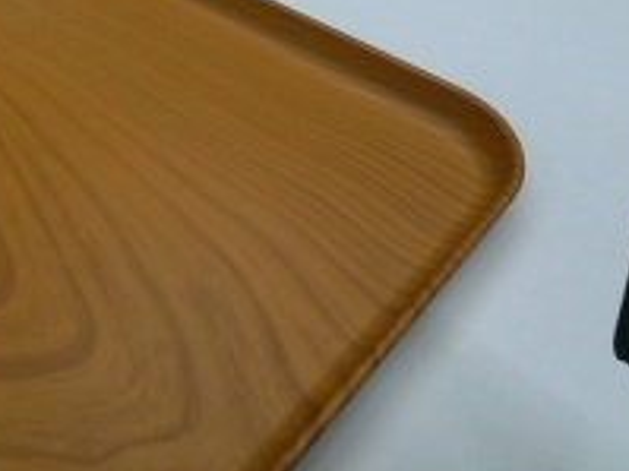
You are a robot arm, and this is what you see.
The photo places the wooden tray at column 26, row 178 at a depth of 20.5 centimetres.
The wooden tray at column 26, row 178 and the surface at column 203, row 459 sit about 10.4 centimetres from each other.
As the crow flies, the surface at column 11, row 459 to the surface at column 118, row 286 is 5.3 centimetres.
